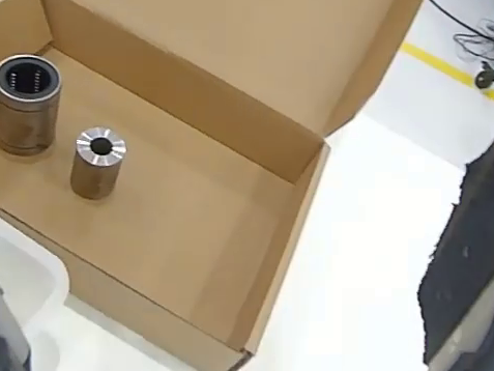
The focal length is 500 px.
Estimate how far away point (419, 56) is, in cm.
196.6
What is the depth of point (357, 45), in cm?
46.4
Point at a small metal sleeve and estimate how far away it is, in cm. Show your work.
Pixel: (102, 151)
Edge pixels: (88, 198), (105, 127)
Size in the image = sqrt((105 - 88)^2 + (198 - 127)^2) = 73 px
True size ≈ 5.9 cm
Distance from the camera = focal length * true size / size in the image = 500 * 5.9 / 73 = 40.4 cm
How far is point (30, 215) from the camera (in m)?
0.388
